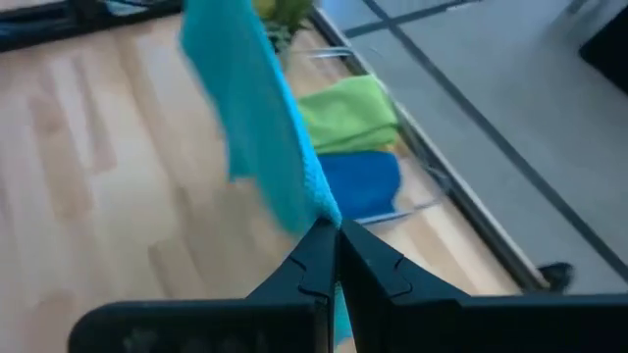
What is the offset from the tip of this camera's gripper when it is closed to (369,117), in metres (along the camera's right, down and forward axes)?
(0.068, -0.100, 0.331)

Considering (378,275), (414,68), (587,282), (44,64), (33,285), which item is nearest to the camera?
(378,275)

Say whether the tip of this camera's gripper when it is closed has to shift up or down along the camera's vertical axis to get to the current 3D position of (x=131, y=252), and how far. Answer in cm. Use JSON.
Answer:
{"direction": "down", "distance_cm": 7.6}

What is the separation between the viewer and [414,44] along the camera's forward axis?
203.8 cm

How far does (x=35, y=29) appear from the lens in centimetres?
50.9

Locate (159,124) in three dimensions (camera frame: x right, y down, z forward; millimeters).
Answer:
(-232, -80, 483)

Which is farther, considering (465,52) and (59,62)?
(465,52)

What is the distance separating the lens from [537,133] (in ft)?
5.96

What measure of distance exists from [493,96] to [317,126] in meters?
1.88

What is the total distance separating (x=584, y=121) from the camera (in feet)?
6.26

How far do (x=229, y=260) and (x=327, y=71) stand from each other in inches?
14.60

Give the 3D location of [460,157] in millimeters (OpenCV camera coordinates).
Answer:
(778, -101, 1668)

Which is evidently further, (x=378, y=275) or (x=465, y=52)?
(x=465, y=52)

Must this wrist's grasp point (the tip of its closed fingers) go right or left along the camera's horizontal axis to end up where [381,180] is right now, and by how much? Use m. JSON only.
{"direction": "right", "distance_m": 0.085}

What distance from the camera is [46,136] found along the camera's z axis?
1.469 ft

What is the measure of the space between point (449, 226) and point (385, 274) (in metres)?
0.45

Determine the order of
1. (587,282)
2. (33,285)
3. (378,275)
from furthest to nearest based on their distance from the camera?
1. (587,282)
2. (33,285)
3. (378,275)

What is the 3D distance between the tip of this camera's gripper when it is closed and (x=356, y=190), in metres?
0.33

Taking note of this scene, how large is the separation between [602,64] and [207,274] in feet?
9.03

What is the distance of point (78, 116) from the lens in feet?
1.54

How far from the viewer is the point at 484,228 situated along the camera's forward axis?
456mm

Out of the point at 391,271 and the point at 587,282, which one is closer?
the point at 391,271

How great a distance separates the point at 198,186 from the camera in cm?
44.5

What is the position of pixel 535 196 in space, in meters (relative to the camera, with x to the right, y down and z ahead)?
(1.138, 0.102, 1.613)

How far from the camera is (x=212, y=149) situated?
475 millimetres

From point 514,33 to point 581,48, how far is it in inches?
17.31

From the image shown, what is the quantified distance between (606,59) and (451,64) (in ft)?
3.33
